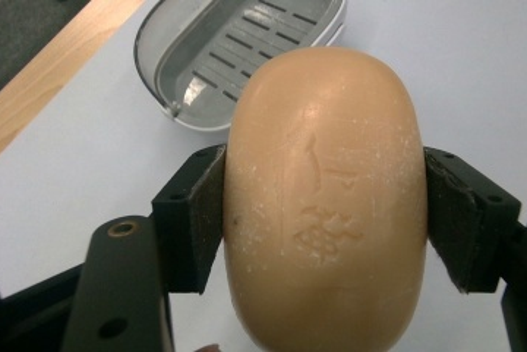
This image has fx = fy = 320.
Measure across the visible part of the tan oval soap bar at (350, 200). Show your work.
Real size ~ 5.7 cm
Opposite edges: (224, 200), (425, 200)
Size in pixels = 425 - 224 = 201 px
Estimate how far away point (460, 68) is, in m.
0.220
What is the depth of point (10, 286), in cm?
20.5
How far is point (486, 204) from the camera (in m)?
0.071
